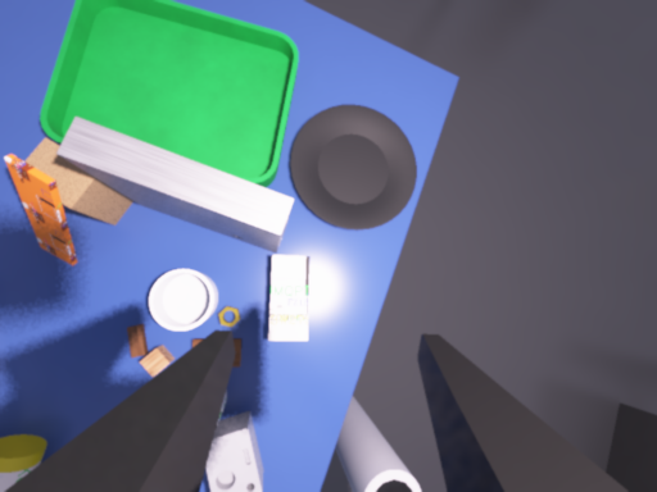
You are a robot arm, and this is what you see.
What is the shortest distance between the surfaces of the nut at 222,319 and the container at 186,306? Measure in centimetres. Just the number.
0.8
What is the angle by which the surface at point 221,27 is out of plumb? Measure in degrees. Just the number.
1
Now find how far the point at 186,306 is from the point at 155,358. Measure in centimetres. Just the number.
7.3
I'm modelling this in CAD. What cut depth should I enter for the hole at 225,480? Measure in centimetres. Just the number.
1.3
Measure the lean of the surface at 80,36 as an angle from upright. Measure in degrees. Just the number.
0
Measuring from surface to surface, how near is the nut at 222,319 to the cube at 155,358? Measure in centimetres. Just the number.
7.6
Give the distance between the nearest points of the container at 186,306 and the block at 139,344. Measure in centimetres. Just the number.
2.8
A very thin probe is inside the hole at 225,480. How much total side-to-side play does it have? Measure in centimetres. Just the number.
2.3
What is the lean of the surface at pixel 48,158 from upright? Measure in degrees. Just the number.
90
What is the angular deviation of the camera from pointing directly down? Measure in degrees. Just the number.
12
